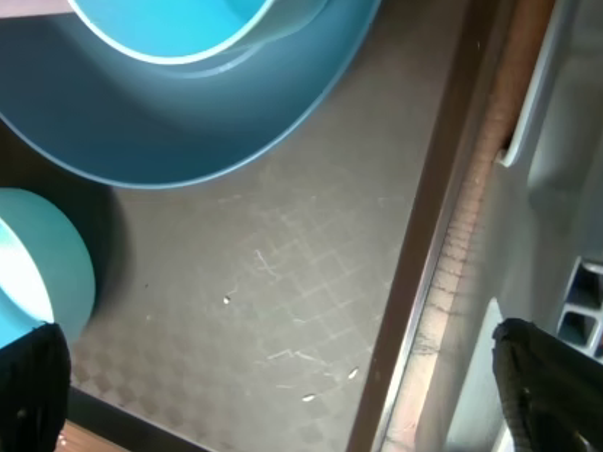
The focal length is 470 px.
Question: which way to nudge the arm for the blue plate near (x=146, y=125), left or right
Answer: left

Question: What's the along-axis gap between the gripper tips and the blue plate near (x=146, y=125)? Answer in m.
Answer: 0.140

